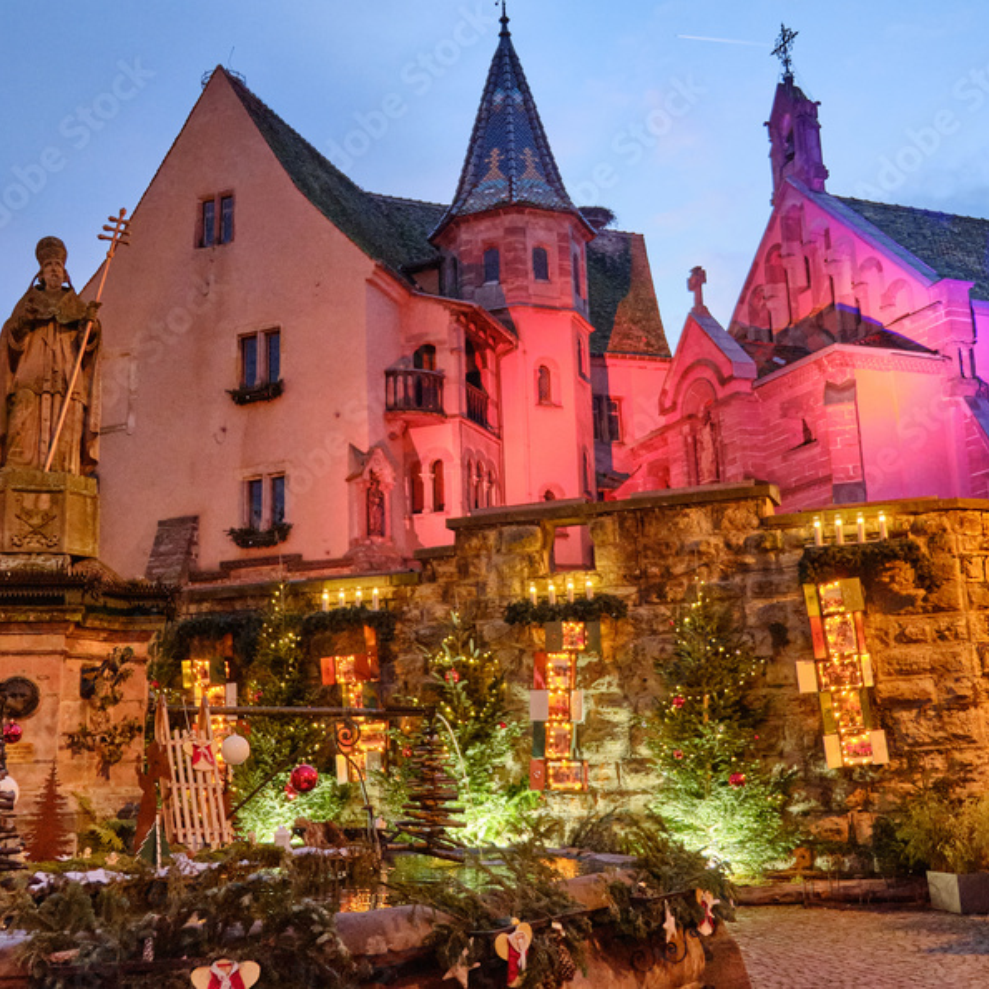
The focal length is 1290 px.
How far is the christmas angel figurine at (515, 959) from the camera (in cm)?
714.5
